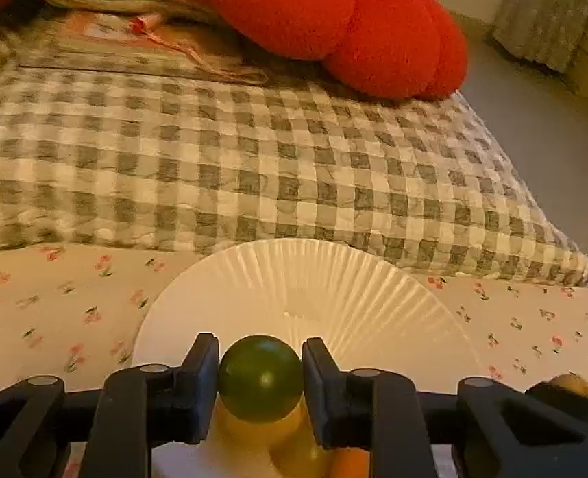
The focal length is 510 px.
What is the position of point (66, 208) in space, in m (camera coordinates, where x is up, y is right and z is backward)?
(0.022, -0.164, -0.343)

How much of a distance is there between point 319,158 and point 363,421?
31.5 centimetres

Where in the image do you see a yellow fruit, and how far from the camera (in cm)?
(298,455), 24.9 cm

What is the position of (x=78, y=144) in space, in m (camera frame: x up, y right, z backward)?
(0.069, -0.157, -0.346)

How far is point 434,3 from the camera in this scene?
49.4 cm

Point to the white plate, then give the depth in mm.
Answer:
(329, 282), 351 mm

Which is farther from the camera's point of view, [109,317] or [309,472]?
[109,317]

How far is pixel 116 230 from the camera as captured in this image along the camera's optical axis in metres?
0.36

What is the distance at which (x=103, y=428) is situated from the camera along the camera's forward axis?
76 millimetres

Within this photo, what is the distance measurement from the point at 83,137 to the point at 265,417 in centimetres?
28.4

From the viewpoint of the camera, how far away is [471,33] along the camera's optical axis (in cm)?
221.9

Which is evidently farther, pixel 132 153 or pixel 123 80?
pixel 123 80

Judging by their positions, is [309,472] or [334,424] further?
[309,472]

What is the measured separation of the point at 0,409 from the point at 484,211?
16.33 inches

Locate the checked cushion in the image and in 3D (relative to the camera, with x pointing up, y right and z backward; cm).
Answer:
(205, 166), at (5.3, -6.5, -37.0)

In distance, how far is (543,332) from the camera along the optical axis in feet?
1.34

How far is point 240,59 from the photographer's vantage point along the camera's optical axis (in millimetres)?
471

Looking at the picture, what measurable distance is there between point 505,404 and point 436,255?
34.0cm

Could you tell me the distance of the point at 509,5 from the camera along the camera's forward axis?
6.701 ft

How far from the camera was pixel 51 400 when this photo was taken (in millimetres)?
85
